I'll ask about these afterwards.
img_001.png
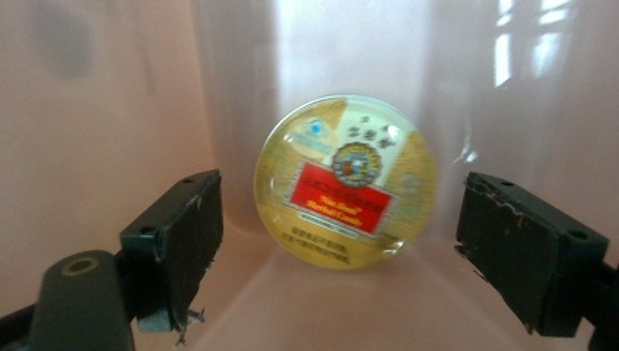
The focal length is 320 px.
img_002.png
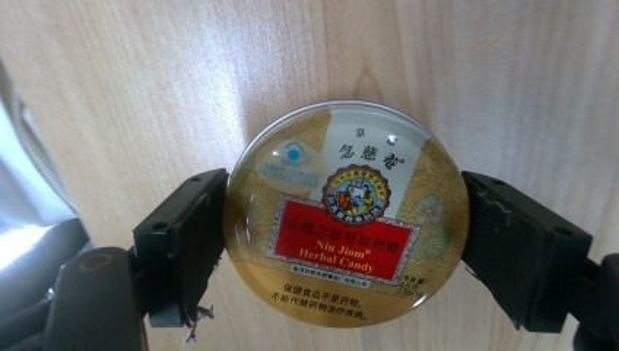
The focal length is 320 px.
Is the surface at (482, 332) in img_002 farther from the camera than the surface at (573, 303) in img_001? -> yes
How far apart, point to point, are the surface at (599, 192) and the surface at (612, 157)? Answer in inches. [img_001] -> 0.6 inches
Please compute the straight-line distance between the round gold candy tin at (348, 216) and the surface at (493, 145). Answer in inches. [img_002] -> 2.6 inches
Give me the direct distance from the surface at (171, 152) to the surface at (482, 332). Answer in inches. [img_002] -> 6.2 inches
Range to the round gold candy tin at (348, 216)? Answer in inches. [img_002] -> 3.2 inches
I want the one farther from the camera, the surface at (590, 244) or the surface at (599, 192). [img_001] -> the surface at (599, 192)
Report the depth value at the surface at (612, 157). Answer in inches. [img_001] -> 5.0 inches
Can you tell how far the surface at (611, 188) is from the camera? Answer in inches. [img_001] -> 5.2 inches
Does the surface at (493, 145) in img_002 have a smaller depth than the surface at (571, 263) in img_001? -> no
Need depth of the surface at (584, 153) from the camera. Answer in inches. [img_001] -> 5.1 inches
